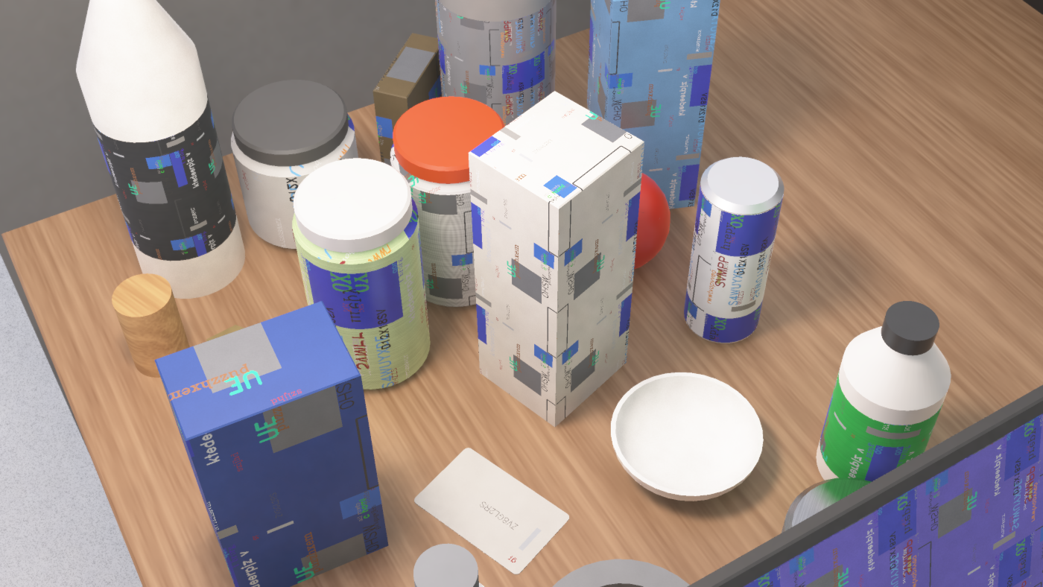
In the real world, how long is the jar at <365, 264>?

16.0 centimetres

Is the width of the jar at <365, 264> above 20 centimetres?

No

